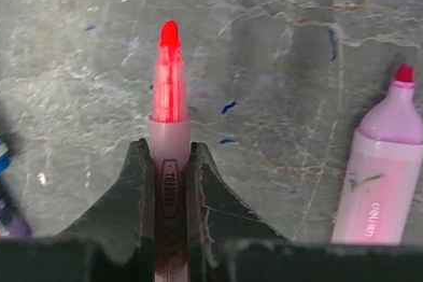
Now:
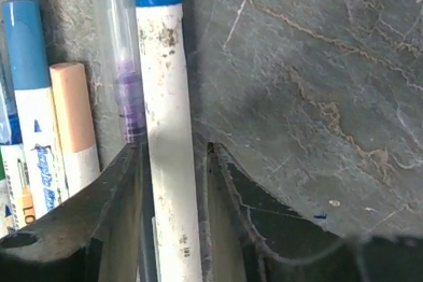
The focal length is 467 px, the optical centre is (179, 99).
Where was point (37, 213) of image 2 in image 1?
out of view
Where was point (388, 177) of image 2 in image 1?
out of view
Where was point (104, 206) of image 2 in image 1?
on the gripper
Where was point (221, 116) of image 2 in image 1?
out of view
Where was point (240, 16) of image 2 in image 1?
out of view
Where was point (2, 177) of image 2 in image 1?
out of view
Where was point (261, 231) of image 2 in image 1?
on the gripper
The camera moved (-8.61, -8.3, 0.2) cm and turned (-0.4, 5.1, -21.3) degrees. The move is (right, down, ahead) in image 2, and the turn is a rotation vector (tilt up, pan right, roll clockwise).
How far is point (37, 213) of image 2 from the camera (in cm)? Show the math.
Match in image 1: out of view, so can't triangulate
Depth by eye ≈ 17.2 cm
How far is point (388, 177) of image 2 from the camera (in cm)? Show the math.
Match in image 1: out of view, so can't triangulate
Depth by eye ≈ 15.8 cm
